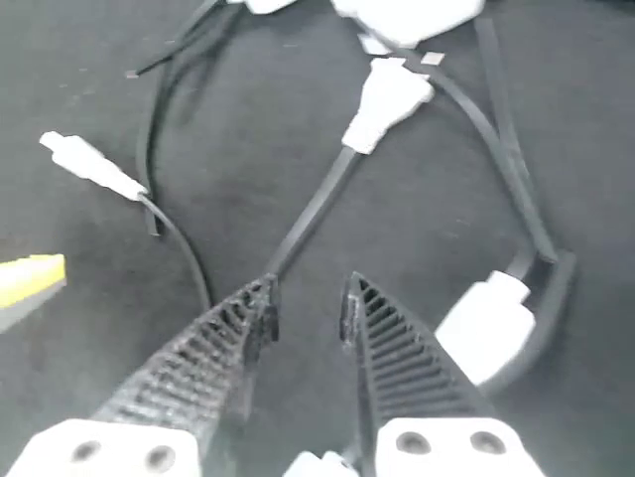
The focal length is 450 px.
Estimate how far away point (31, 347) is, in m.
0.221
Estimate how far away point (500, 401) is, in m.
0.176
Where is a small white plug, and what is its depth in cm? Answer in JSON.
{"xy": [393, 93], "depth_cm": 20.0}
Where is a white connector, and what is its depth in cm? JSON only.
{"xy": [73, 153], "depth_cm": 21.6}
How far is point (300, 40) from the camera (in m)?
0.218
